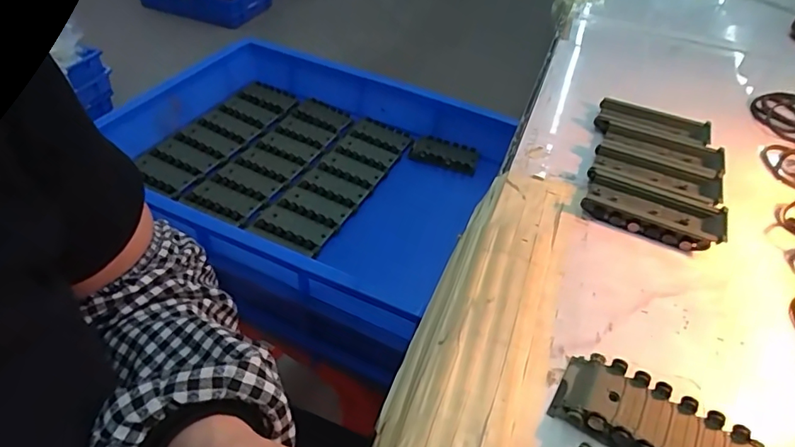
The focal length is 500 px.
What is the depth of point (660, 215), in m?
0.380
